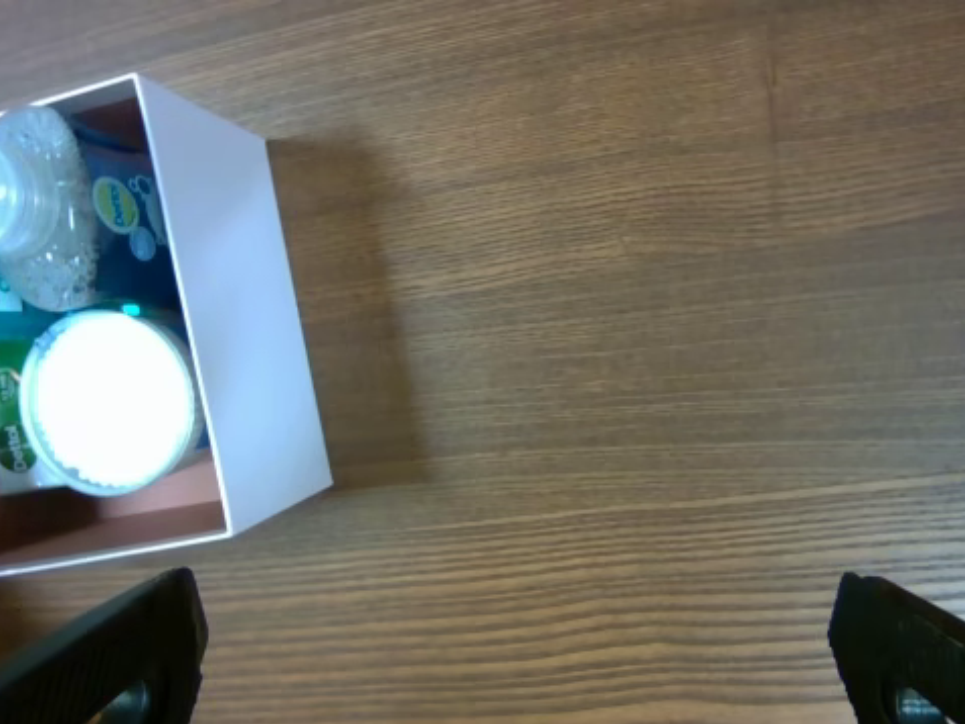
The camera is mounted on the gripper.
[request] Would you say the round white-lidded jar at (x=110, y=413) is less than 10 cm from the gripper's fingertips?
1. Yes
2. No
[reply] 2. No
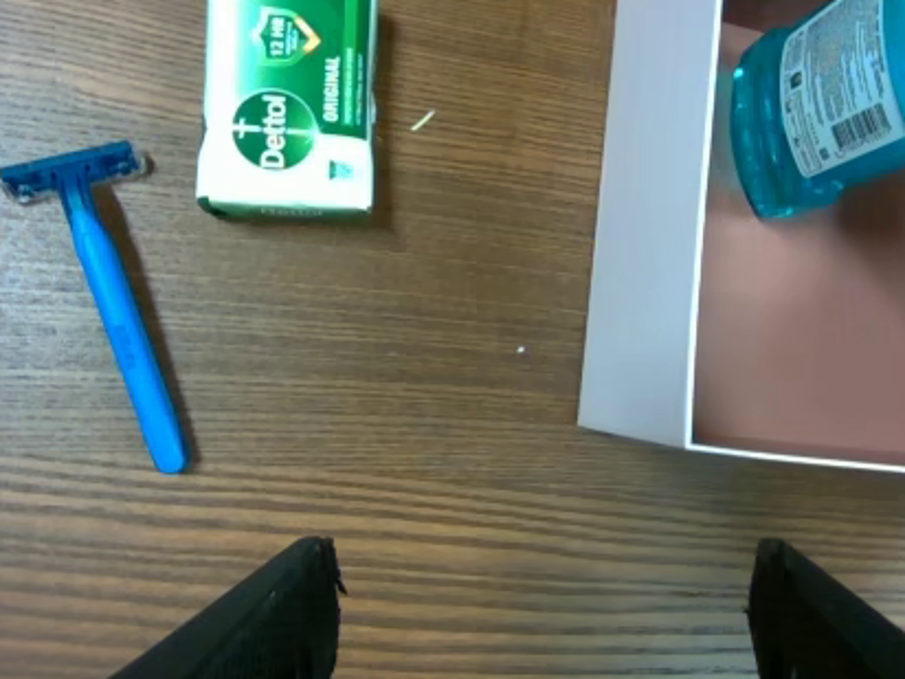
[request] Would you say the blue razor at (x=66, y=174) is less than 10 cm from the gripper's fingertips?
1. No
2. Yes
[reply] 1. No
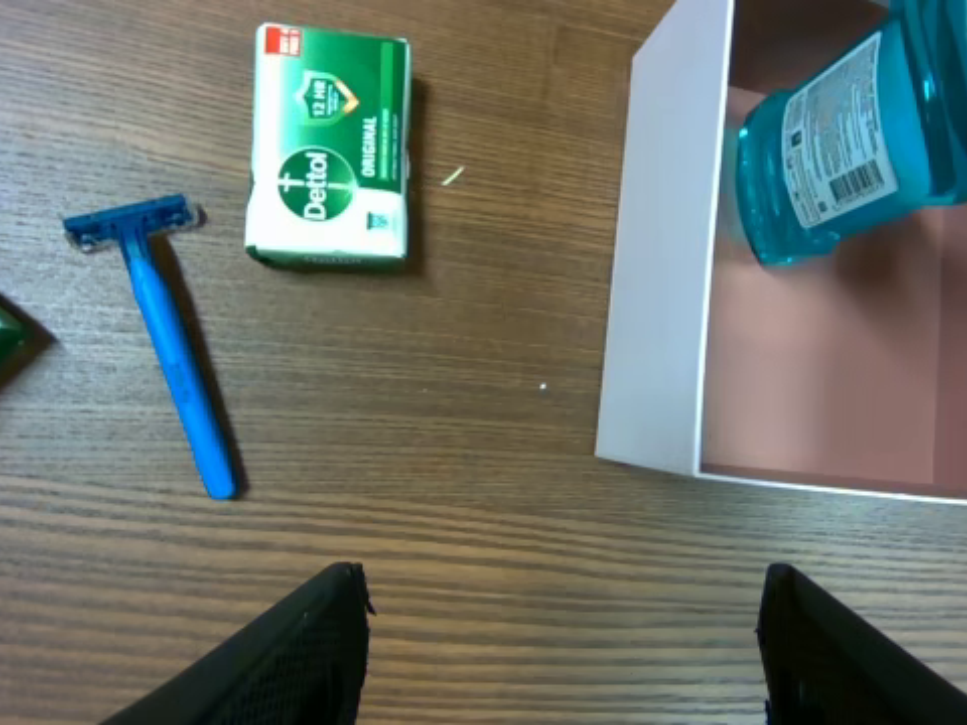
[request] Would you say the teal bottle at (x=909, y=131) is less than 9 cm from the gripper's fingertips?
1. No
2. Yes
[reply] 1. No
